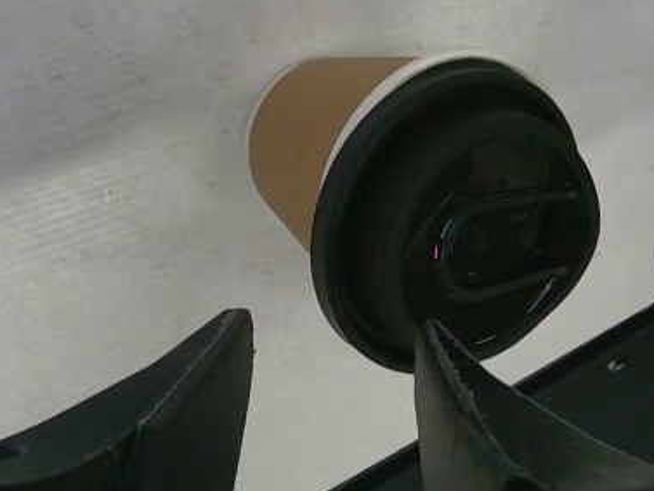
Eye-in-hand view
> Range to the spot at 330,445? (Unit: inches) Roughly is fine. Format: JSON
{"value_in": 13}
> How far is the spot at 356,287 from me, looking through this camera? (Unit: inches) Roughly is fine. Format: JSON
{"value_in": 7}
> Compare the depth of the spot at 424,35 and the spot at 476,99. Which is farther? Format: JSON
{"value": "spot at 424,35"}
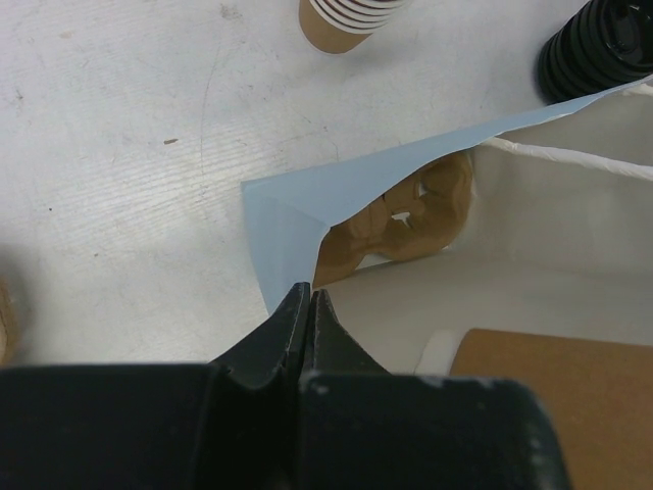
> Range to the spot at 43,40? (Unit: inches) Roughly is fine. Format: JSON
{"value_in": 13}
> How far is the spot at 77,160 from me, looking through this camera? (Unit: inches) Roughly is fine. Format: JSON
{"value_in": 14}
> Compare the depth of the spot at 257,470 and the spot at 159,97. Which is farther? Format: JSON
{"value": "spot at 159,97"}
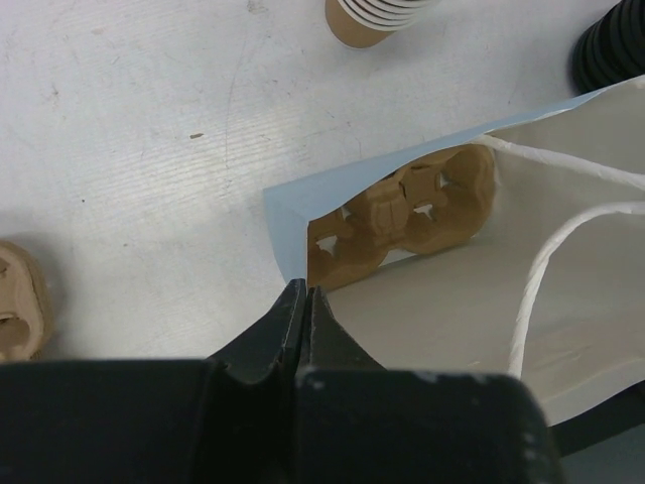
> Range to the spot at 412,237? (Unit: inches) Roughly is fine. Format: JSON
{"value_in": 13}
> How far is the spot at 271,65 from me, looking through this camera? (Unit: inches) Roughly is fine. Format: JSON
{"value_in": 15}
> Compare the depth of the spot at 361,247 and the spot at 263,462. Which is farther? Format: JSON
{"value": "spot at 361,247"}
